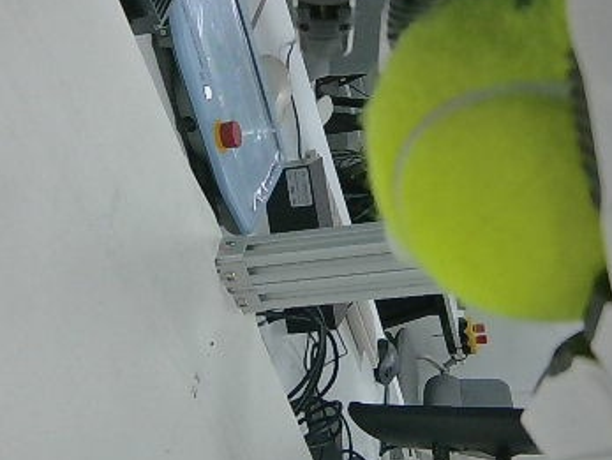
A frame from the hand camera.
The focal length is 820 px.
Looking at the ball at [484, 166] and the surface at [62, 59], what sits nearer the lens is the ball at [484, 166].
In camera coordinates, the surface at [496, 113] has a depth of 11 centimetres.
Between the surface at [535, 439] and the surface at [323, 390], the nearer to the camera turns out to be the surface at [535, 439].
The photo places the surface at [39, 231] at a depth of 46 centimetres.
The ball at [484, 166] lies at a distance from the surface at [62, 59] of about 44 centimetres.
Checking the surface at [219, 408] against the surface at [313, 171], the one with less depth is the surface at [219, 408].
